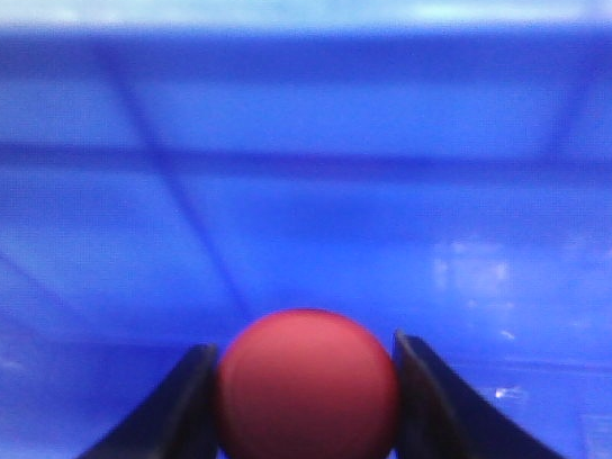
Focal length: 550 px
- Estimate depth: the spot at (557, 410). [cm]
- 19cm
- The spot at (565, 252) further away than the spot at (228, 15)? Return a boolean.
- true
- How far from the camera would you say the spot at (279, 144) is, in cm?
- 10cm
